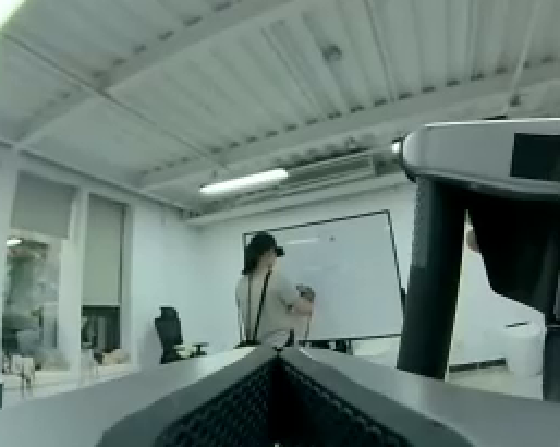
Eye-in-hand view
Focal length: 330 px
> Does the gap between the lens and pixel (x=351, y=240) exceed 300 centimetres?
no
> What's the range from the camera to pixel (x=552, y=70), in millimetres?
2317 millimetres
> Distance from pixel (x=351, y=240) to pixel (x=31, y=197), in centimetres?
326 centimetres
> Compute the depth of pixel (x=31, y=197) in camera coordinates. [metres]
3.02 metres
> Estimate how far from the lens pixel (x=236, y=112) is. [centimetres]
296 centimetres
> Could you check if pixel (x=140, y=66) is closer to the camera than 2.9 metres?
yes
